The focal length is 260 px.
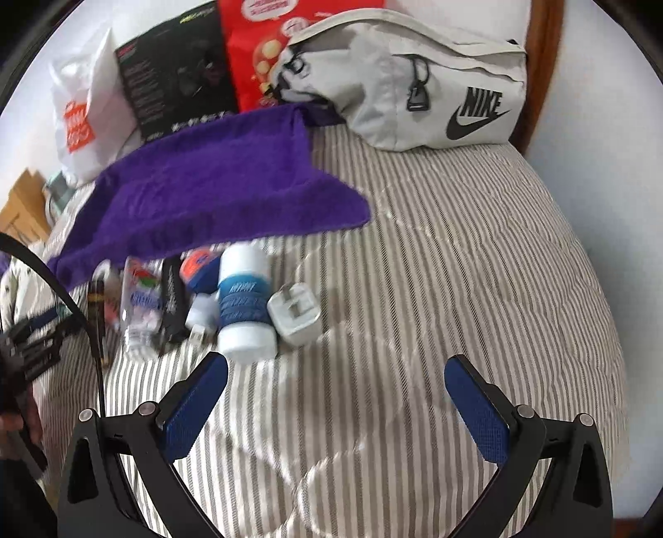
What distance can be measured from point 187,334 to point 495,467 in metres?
0.24

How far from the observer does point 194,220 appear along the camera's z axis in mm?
181

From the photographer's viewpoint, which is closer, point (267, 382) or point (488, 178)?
point (267, 382)

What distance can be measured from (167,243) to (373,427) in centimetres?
21.7

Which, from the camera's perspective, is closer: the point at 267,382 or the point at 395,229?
the point at 267,382

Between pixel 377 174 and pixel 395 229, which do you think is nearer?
pixel 395 229

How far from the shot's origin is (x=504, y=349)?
6.06 inches

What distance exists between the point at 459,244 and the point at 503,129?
0.26 m

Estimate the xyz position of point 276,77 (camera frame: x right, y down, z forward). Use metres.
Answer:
(-0.088, -0.297, 0.274)

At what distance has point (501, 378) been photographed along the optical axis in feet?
0.47

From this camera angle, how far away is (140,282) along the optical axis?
15.5cm

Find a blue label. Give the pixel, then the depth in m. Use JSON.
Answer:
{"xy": [245, 306], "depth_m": 0.143}

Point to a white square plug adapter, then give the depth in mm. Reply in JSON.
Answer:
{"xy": [294, 317], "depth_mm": 143}

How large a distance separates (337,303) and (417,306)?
0.06 metres

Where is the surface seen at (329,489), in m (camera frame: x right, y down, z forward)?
(-0.005, 0.123, 0.114)

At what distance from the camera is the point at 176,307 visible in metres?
0.17

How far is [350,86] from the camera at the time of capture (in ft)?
0.73

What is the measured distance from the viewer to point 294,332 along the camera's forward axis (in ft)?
0.47

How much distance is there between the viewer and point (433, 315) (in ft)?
0.56
